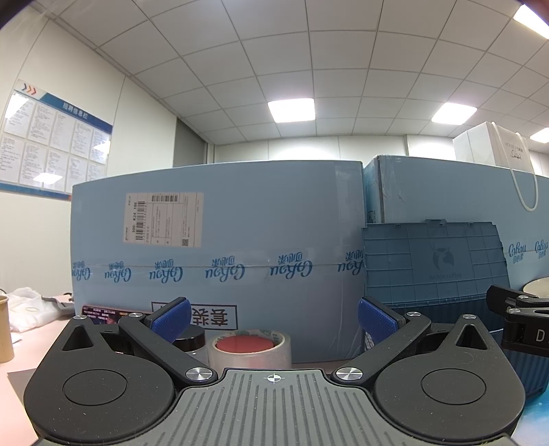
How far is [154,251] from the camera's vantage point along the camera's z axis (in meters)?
0.338

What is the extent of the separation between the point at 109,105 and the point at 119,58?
1.647 ft

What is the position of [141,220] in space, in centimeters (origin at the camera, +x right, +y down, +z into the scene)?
(-19.6, -2.5, 33.9)

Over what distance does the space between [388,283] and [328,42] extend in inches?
94.38

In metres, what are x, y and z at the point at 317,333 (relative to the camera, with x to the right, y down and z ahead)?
(0.056, 0.132, 0.328)

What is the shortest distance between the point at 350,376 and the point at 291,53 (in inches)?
103.43

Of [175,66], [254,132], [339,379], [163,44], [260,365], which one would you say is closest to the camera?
[339,379]

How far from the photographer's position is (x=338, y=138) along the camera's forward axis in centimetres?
392.0

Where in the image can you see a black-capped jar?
[189,337]

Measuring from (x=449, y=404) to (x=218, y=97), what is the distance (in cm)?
333.0

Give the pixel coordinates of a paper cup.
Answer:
(4, 329)

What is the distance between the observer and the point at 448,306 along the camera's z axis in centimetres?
23.8

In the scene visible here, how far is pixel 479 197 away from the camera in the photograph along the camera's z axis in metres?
0.288

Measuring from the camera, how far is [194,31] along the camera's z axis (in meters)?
1.586

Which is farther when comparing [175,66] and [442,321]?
[175,66]

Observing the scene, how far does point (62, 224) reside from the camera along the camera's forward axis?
58.06 inches

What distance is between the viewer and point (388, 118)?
319.0 cm

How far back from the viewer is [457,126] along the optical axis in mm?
3061

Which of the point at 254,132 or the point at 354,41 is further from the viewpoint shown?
the point at 254,132

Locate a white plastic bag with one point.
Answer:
[30, 308]
